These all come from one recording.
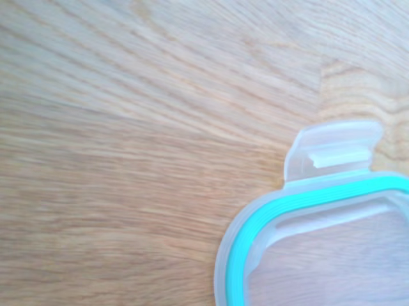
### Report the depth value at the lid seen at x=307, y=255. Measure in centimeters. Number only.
17.2

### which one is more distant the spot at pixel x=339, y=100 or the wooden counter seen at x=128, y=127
spot at pixel x=339, y=100

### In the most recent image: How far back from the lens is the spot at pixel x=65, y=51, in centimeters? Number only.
13.8

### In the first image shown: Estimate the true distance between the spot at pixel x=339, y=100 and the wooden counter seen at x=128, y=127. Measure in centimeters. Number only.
10.6

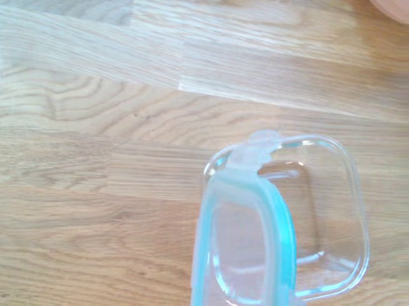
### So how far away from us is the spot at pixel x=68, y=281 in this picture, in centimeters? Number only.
32.2

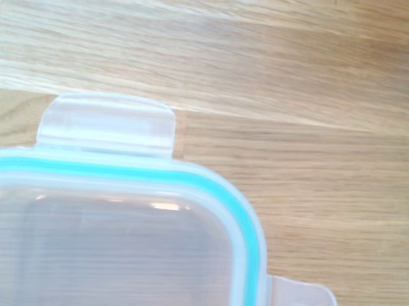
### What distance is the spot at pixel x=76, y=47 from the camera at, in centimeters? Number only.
19.9

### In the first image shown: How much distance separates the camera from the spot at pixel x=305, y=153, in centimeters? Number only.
17.8

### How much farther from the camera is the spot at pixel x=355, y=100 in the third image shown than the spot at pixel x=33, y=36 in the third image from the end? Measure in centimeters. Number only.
7.9

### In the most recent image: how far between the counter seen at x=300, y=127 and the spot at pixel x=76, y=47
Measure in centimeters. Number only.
12.6

